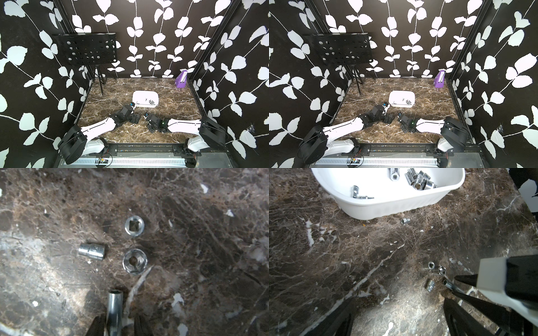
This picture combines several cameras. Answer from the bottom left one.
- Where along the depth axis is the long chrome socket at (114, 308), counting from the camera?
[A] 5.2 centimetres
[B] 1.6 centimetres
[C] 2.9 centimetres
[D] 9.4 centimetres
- [D]
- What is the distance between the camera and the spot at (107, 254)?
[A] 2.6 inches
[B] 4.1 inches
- [B]
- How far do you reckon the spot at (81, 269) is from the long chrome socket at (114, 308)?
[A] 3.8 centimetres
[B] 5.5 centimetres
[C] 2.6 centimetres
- [A]
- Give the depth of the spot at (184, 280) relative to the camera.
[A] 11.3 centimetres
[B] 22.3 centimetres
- [A]
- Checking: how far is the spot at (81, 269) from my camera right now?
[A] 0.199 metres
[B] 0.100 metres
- [B]
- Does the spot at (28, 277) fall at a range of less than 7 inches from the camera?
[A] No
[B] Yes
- [B]
